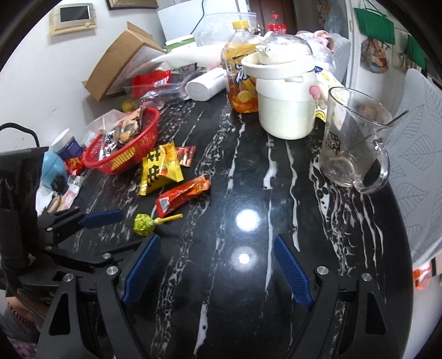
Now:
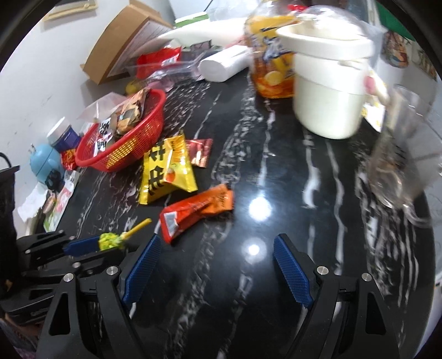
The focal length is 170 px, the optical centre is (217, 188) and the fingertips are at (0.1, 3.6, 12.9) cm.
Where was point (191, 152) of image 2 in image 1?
[179, 155]
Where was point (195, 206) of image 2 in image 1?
[182, 191]
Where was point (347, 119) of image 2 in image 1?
[299, 122]
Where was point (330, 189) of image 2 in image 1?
[287, 176]
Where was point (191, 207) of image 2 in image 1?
[179, 192]
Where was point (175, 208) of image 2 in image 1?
[167, 195]
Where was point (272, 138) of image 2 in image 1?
[242, 143]
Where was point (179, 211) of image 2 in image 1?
[170, 196]
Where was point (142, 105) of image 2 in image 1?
[140, 120]
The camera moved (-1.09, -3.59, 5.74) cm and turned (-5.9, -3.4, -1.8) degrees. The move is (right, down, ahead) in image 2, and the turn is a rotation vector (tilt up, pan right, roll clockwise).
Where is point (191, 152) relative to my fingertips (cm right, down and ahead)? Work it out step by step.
Same point in image 1: (179, 155)
Lens distortion: small
With the camera's turn undone = (179, 155) rotated by (5.9, 3.4, 1.8) degrees = (190, 136)
Disparity in y = 136 - 152 = -16 px
Pixels from centre = 136 - 188 = -52 px
Depth = (focal length · move down - pixels from centre · move ahead) / disparity = (170 · (-3.59) - (-52) · 5.74) / (-16) = (-610.3 - (-298.48)) / (-16) = -311.82 / (-16) = 19.5 cm
Right of the camera ≈ -3.1 cm
Down from the camera ≈ -4.3 cm
Offset = (right, down, depth) - fingertips = (-3.1, -4.3, 19.5) - (0.1, 3.6, 12.9) = (-3.2, -7.9, 6.6) cm
Between the fingers? no
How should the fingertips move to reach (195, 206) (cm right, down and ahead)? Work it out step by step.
Same point in image 1: (182, 191)
Lens distortion: small
With the camera's turn undone = (182, 191) rotated by (5.9, 3.4, 1.8) degrees = (192, 173)
Disparity in y = 173 - 206 = -33 px
Pixels from centre = 173 - 188 = -15 px
Depth = (focal length · move down - pixels from centre · move ahead) / disparity = (170 · (-3.59) - (-15) · 5.74) / (-33) = (-610.3 - (-86.1)) / (-33) = -524.2 / (-33) = 15.9 cm
Right of the camera = (x - centre x) · depth / focal length = (195 - 217) · 15.9 / 170 = -2.1 cm
Down from the camera = (y - centre y) · depth / focal length = (206 - 188) · 15.9 / 170 = 1.7 cm
Offset = (right, down, depth) - fingertips = (-2.1, 1.7, 15.9) - (0.1, 3.6, 12.9) = (-2.2, -1.9, 3.0) cm
Between the fingers? no
